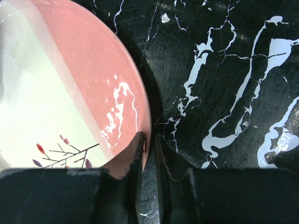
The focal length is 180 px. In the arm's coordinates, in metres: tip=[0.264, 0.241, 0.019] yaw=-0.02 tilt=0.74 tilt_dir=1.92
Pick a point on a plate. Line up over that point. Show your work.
Plate: at (56, 94)
Where the gripper would land: (150, 136)
Offset right in the picture ≈ -0.090 m
Offset up in the picture ≈ 0.034 m
Picture right, in the arm's axes = (cos(yaw), sin(yaw)) = (cos(-0.02), sin(-0.02)) = (1.000, -0.020)
Picture up, in the arm's axes = (-sin(yaw), cos(yaw)) = (0.020, 1.000)
Move = offset right * picture right + offset up * picture up = -0.090 * (1.000, -0.020) + 0.034 * (0.020, 1.000) = (-0.089, 0.036) m
Target = tip + move = (0.264, 0.241) + (-0.089, 0.036) = (0.175, 0.277) m
Length of the move = sqrt((-0.089)^2 + 0.036^2) = 0.096 m
Lined up already (within 0.02 m)? 0.096 >= 0.02, so no
